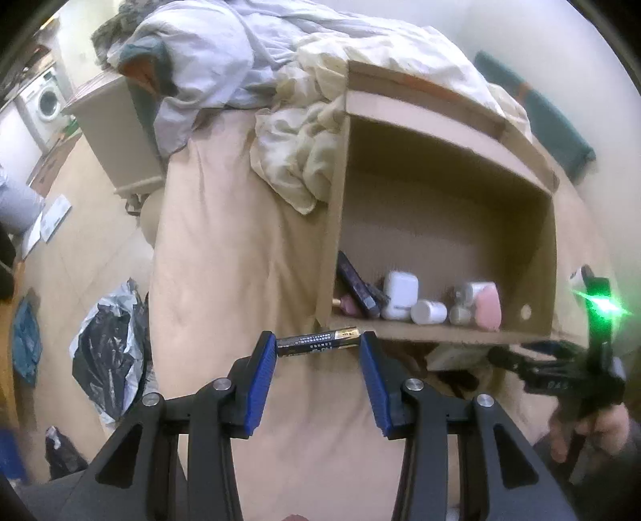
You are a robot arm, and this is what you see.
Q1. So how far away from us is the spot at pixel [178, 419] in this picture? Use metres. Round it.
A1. 0.06

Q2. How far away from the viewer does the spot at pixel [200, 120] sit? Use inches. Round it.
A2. 14

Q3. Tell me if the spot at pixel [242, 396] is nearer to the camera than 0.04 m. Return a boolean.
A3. False

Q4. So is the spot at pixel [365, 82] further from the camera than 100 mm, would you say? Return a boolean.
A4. True

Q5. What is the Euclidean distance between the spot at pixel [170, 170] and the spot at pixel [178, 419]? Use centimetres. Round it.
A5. 40

